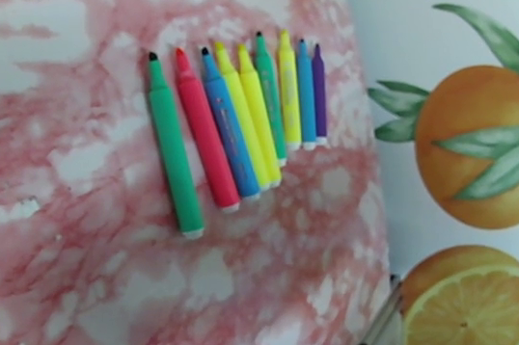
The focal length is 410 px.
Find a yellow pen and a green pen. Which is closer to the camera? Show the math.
Yellow pen: at (223, 59), depth ≈ 30.0 cm
Green pen: at (161, 97), depth ≈ 24.9 cm
Compare the depths: 24.9 < 30.0
Closer to the camera: green pen
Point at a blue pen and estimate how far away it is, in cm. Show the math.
Position in the image: (233, 144)
Edges: (203, 48), (251, 198)
Apparent size = sqrt((251 - 203)^2 + (198 - 48)^2) = 157 px
Physical size ≈ 12.0 cm
Distance from the camera = focal length * physical size / apparent size = 410 * 12.0 / 157 = 31.3 cm
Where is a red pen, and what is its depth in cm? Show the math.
Position in the image: (188, 83)
Edges: (176, 48), (231, 211)
Apparent size = sqrt((231 - 176)^2 + (211 - 48)^2) = 172 px
Physical size ≈ 12.4 cm
Distance from the camera = focal length * physical size / apparent size = 410 * 12.4 / 172 = 29.6 cm
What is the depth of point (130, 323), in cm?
23.6
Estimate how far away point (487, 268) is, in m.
0.59
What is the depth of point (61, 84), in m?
0.20
